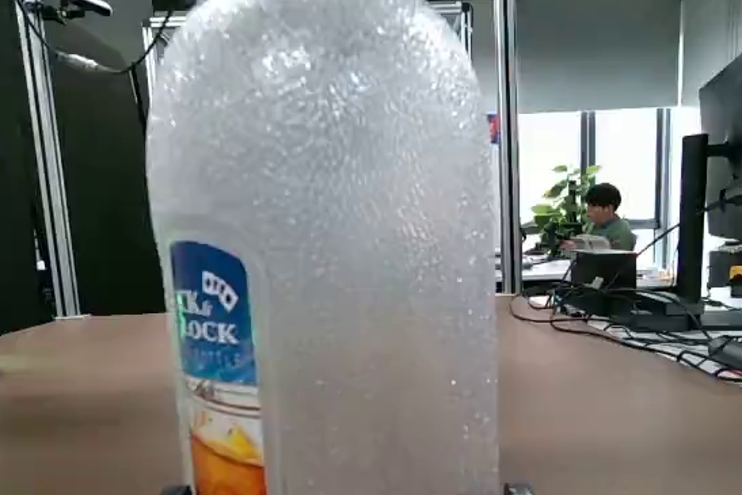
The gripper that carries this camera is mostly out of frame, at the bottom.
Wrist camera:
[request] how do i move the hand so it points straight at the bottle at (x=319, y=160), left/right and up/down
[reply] Correction is 4 mm to the left and 89 mm up.
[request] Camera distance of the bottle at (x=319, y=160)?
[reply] The depth is 106 mm.
